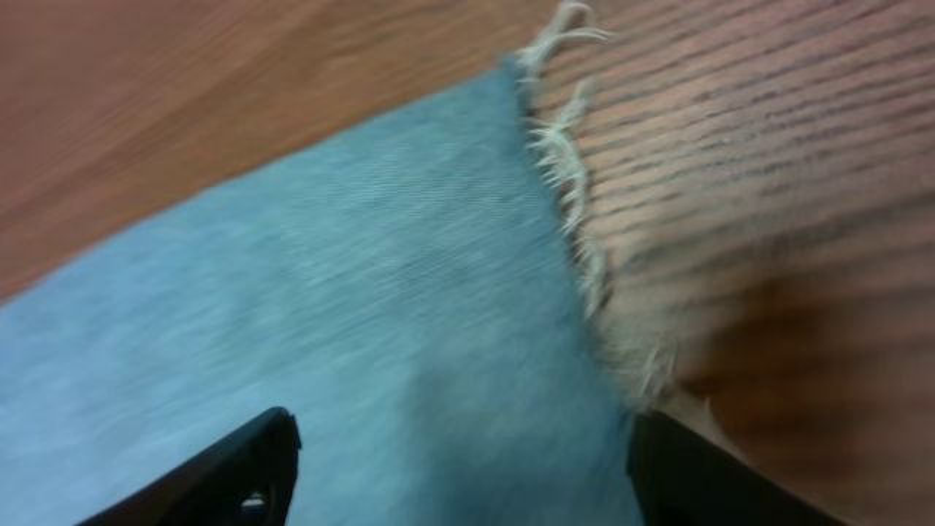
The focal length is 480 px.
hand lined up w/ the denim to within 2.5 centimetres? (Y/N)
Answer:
N
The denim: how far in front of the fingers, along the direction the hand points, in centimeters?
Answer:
6.5 centimetres
